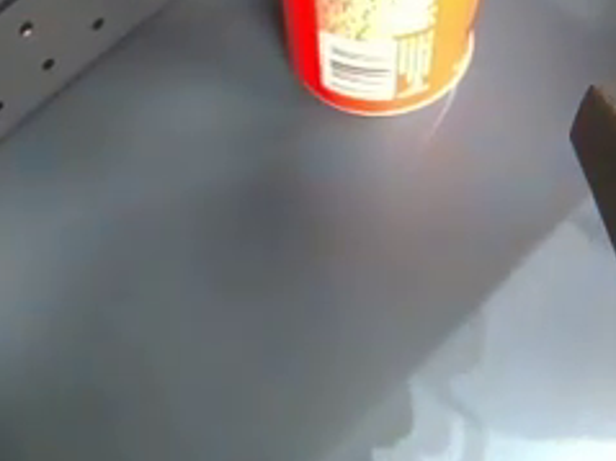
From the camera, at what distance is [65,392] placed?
237 millimetres

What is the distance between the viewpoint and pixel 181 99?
275 millimetres

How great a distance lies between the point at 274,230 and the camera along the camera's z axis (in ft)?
0.844

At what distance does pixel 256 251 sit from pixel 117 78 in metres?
0.079

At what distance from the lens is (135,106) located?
273 mm

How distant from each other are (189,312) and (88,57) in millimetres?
99

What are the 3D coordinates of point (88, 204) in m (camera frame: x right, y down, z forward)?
(-0.069, -0.008, 0.258)

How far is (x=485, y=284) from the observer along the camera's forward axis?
25.3cm

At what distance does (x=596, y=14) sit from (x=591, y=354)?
0.122m

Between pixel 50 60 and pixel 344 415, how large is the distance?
0.146 meters

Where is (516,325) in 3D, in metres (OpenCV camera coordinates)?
(0.057, 0.026, 0.249)

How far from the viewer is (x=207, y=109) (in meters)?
0.273

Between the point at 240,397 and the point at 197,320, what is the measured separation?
0.083 ft

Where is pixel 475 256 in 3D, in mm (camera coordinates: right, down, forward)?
(47, 7, 257)

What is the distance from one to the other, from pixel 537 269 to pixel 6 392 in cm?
15.7

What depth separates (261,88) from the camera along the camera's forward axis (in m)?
0.279

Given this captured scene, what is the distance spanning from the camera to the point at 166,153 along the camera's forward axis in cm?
26.6

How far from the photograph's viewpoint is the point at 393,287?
0.252m
